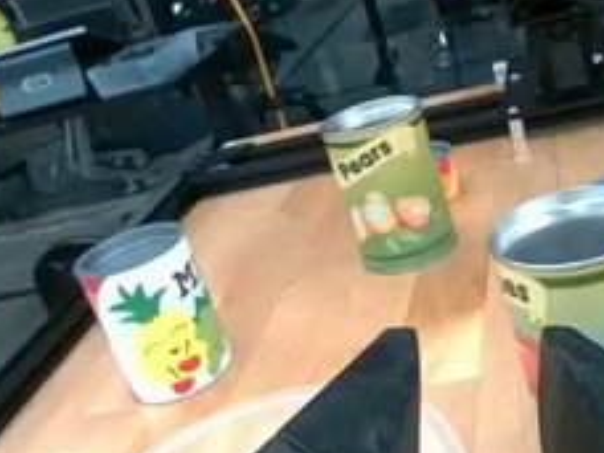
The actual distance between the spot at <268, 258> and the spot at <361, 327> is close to 15.4 centimetres.
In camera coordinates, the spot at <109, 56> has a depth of 218.0 centimetres.
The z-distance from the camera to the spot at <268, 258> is 64.5 centimetres.
